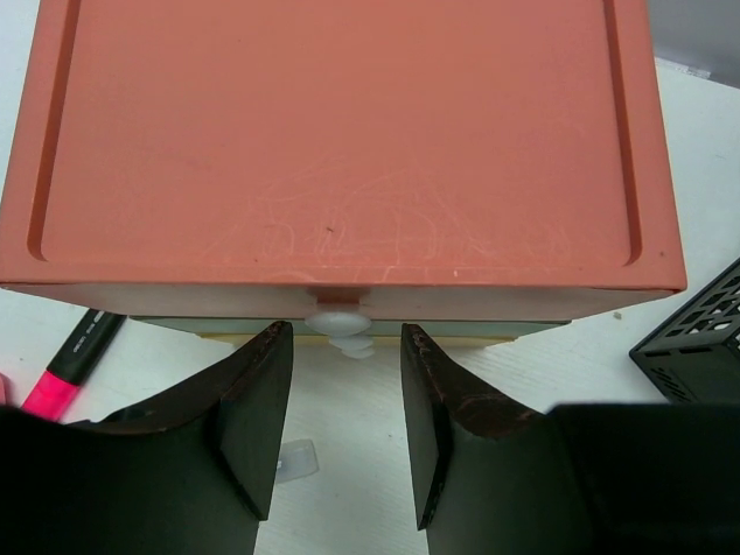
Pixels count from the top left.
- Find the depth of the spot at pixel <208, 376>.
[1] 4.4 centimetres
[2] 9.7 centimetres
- [2]
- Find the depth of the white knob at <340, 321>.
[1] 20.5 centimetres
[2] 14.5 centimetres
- [2]
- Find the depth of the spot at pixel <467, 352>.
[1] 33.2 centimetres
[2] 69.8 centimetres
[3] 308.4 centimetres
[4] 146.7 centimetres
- [1]
